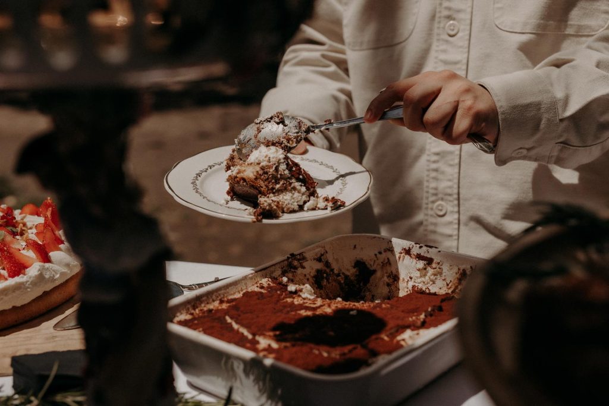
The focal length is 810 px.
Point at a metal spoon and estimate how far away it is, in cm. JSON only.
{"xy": [300, 129], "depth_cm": 79.1}
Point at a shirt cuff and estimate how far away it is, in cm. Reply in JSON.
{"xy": [523, 116], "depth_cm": 76.0}
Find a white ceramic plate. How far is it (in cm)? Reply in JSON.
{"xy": [212, 183], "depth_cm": 73.1}
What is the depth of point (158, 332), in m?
0.491
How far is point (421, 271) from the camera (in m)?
0.709
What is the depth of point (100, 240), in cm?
47.1
